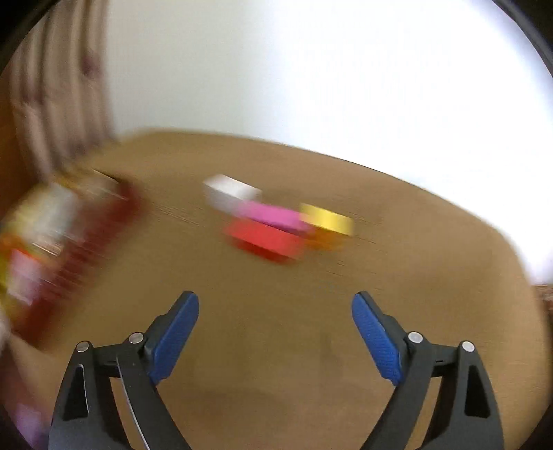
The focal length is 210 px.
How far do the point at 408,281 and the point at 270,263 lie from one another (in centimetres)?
16.7

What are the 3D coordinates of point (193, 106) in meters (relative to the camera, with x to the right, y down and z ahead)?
(-0.228, -0.362, 0.478)

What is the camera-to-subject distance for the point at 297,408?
0.398 ft

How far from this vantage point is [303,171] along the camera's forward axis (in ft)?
1.15

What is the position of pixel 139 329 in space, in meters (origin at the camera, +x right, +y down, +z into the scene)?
(-0.112, 0.077, 0.136)

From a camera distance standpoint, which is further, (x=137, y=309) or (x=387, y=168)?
(x=387, y=168)

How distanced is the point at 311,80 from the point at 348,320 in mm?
437

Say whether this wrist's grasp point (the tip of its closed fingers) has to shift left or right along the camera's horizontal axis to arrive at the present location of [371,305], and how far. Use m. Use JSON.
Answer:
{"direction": "right", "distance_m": 0.045}

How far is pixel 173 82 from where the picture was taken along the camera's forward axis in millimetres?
434

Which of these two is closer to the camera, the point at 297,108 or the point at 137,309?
the point at 137,309

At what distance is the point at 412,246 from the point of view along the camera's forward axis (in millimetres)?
252

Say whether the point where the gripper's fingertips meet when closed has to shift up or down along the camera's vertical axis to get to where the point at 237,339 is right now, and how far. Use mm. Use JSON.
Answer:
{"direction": "down", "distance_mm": 44}

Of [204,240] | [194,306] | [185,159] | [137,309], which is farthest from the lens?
[185,159]

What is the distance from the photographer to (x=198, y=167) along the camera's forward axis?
345 millimetres

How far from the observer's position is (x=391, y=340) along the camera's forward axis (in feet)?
0.22

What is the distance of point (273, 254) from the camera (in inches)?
7.91

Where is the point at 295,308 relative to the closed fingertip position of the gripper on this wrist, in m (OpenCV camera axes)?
(0.017, 0.026, 0.046)

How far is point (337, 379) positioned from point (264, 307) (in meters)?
0.09

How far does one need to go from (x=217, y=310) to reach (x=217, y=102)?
0.51 meters

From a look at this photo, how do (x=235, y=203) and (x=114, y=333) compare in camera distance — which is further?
(x=235, y=203)

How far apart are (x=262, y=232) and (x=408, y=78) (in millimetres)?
404

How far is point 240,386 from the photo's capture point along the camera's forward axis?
0.13 m

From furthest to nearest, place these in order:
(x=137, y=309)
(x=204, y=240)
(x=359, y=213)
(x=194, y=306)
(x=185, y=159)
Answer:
(x=185, y=159)
(x=359, y=213)
(x=204, y=240)
(x=137, y=309)
(x=194, y=306)

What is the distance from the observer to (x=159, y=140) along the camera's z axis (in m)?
0.47

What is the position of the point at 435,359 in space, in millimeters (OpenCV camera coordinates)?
(60, 46, 52)

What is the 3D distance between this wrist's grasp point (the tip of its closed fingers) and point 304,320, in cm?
5.8

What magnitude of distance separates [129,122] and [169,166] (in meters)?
0.53
